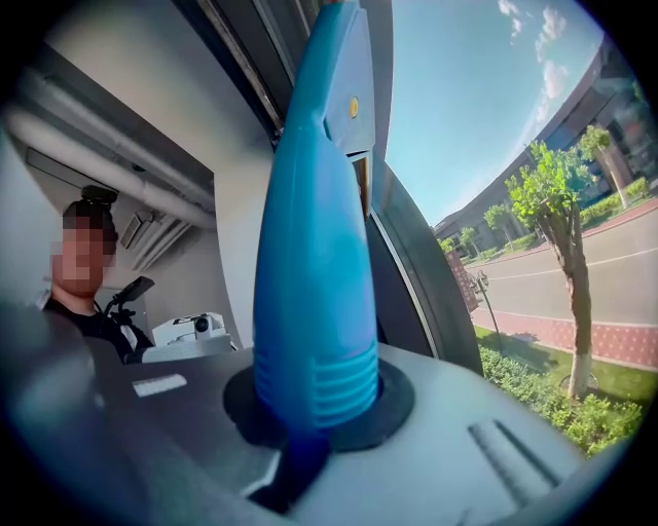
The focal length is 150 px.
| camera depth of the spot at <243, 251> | 36.7 centimetres. |
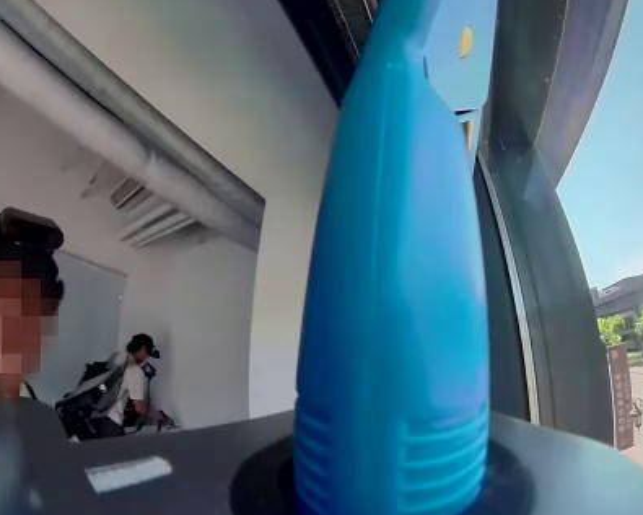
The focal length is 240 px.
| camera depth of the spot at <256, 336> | 39.7 centimetres. |
